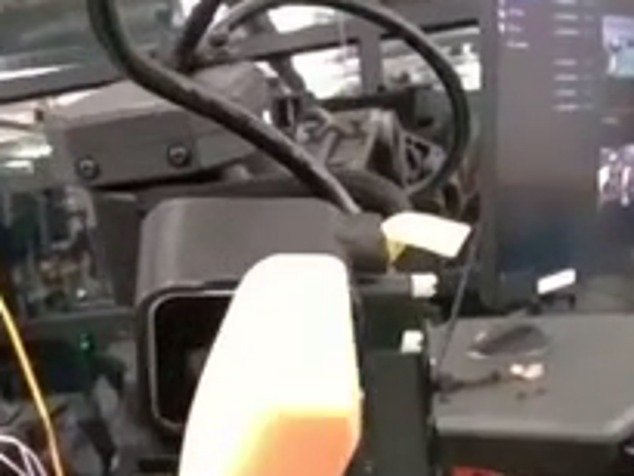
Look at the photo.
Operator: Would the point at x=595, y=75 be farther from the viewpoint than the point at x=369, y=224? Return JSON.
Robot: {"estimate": true}
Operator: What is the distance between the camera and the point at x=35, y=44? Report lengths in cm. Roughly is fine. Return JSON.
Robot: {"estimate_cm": 344}
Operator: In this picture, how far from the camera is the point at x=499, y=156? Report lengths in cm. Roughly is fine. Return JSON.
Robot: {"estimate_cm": 97}
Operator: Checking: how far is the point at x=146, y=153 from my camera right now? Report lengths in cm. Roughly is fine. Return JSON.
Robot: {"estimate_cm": 27}
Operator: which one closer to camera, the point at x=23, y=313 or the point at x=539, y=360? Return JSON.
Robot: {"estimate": "point at x=539, y=360"}
